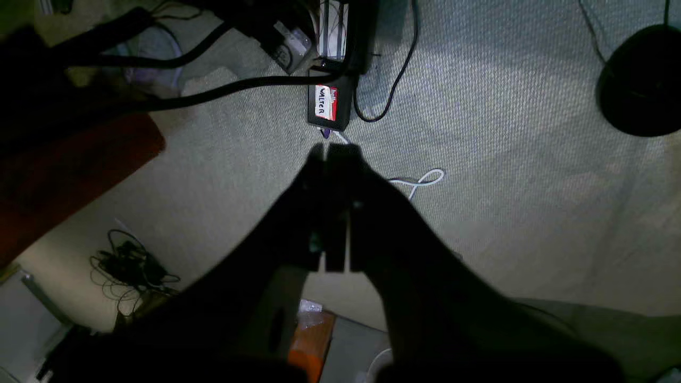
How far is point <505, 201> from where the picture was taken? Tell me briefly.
About 321 millimeters.
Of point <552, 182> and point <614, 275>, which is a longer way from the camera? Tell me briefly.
Point <614, 275> is deeper.
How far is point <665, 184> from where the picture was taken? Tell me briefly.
Estimated at 267 millimeters.
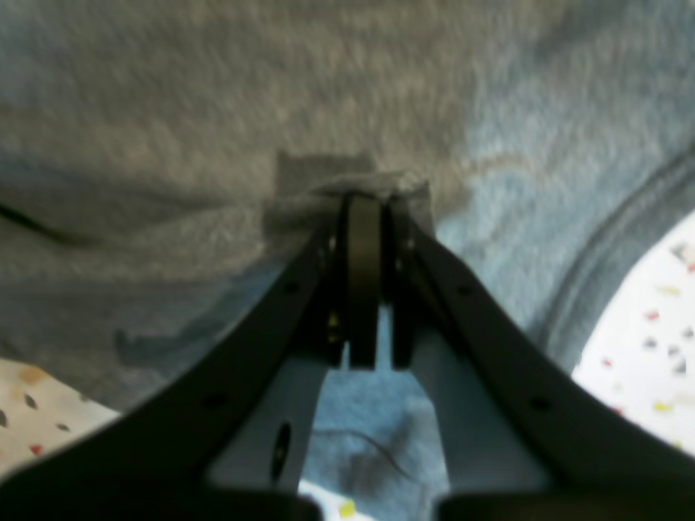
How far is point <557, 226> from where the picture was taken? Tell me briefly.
About 166 millimeters.
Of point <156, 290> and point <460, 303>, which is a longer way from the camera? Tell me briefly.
Point <156, 290> is deeper.
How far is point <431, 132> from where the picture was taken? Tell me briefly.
Estimated at 154 millimeters.
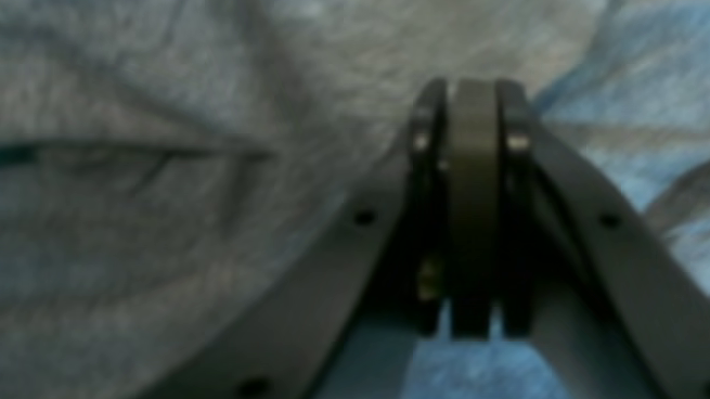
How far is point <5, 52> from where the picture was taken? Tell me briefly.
About 189 millimeters.
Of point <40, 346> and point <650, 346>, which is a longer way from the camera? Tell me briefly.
Point <40, 346> is deeper.
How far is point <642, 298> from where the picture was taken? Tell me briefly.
Estimated at 65 millimeters.
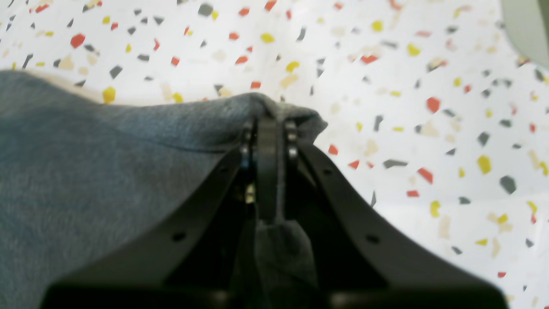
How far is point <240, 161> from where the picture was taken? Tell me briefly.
About 93 millimeters.
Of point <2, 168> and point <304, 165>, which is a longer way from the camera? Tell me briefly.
Point <2, 168> is deeper.
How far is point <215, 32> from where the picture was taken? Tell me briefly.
Estimated at 209 millimeters.
